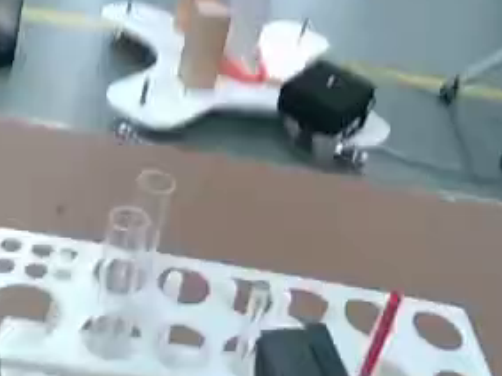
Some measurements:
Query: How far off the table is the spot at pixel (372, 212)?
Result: Roughly 0 millimetres.
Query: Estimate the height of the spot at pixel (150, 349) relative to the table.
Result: Roughly 94 millimetres.
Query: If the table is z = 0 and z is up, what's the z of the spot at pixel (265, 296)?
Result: Roughly 95 millimetres.
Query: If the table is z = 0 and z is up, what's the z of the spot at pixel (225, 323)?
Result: Roughly 95 millimetres.
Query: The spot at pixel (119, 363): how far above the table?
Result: Roughly 94 millimetres.
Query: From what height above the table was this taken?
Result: Roughly 302 millimetres.
